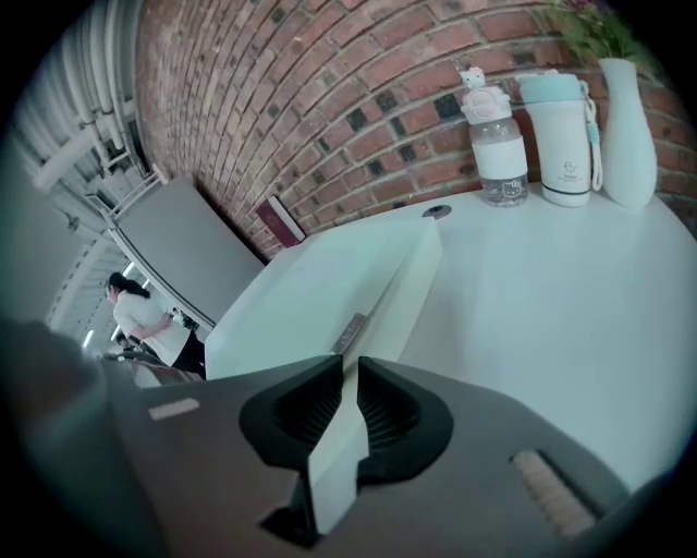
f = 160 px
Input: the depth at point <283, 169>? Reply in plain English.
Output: I'd say 45.7cm.
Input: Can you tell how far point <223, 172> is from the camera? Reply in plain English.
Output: Estimated at 58.1cm.
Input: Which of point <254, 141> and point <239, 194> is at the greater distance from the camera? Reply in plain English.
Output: Point <239, 194> sits farther back.
